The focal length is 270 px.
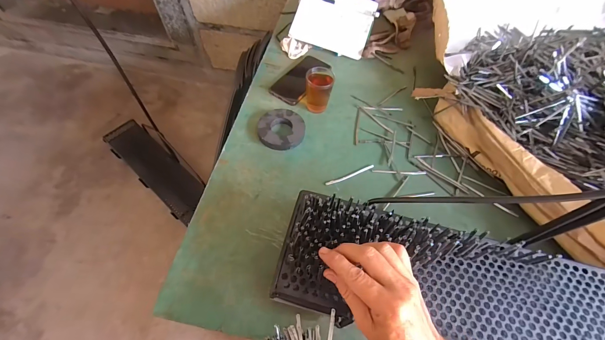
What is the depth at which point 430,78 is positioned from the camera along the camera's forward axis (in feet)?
2.195

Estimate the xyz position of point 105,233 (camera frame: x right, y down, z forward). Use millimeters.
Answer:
(-757, 243, 1026)

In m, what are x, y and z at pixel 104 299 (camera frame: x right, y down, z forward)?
(-0.688, 0.453, 0.931)

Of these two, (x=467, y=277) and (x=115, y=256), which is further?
(x=115, y=256)

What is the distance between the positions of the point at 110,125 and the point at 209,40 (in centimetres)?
66.9

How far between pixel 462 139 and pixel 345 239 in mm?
385

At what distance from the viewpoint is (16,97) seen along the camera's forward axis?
1347mm

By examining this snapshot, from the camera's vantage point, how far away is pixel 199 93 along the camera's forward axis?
146.0cm

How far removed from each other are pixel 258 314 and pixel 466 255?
298 millimetres

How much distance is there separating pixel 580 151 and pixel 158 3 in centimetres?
148.3

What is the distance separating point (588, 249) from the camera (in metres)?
0.401

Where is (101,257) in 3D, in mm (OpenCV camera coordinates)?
(-749, 327, 993)

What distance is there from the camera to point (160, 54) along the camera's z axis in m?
1.418

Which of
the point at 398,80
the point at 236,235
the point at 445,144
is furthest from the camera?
the point at 398,80

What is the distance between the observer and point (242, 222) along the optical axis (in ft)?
1.488

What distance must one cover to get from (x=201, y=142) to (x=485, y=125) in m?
1.121

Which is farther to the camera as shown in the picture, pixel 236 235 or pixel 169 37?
pixel 169 37

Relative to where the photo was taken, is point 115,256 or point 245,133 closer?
point 245,133

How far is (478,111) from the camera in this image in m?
0.510

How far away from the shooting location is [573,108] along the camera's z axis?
43.7 cm

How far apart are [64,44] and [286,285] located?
1985 millimetres

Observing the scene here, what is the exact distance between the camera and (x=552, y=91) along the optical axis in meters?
0.466

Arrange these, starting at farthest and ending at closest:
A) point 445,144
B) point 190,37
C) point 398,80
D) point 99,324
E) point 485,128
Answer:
point 190,37 > point 99,324 > point 398,80 > point 445,144 > point 485,128
